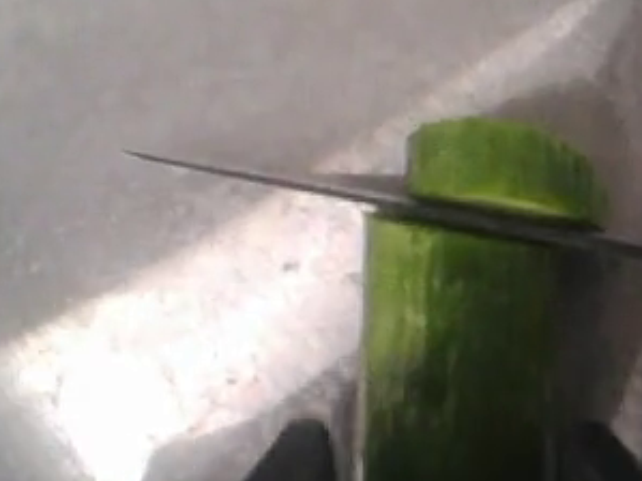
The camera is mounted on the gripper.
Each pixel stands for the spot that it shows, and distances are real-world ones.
dist the point at column 471, row 82 to the point at column 411, row 439: 2.1 inches
3D distance between the point at column 110, row 441 and the point at column 37, row 89: 1.9 inches
distance from the vegetable at column 456, row 417 to the point at column 97, row 86: 2.8 inches
